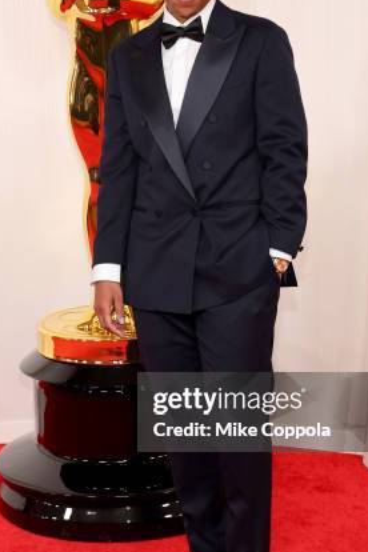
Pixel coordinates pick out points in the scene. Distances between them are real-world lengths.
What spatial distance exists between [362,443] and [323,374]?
297mm

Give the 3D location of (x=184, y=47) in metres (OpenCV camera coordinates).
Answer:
(0.00, -0.51, 2.06)

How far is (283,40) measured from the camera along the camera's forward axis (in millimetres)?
2004

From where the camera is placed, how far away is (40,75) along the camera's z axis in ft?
10.9

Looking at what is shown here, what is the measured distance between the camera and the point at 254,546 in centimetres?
205

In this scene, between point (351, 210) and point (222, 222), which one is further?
point (351, 210)

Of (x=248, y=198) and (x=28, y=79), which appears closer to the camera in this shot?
(x=248, y=198)

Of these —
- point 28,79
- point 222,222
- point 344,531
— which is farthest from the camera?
point 28,79

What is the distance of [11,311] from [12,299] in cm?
4

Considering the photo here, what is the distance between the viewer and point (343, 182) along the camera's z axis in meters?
3.33

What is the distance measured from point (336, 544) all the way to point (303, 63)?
171cm

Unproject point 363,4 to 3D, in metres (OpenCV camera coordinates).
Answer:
(0.63, -0.96, 3.25)

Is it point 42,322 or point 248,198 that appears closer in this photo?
point 248,198

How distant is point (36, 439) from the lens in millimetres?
2897

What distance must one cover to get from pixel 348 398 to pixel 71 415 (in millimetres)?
1171

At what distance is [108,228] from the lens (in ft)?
6.89

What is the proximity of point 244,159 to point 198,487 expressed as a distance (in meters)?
0.77

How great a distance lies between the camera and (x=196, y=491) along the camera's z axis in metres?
2.16

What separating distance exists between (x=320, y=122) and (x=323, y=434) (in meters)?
1.13

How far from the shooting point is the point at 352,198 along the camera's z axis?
10.9ft

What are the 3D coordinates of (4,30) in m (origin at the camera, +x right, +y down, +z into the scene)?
(-0.63, -0.87, 3.28)

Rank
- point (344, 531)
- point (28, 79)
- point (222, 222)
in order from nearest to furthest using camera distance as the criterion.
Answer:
point (222, 222)
point (344, 531)
point (28, 79)

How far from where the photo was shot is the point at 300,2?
10.8ft
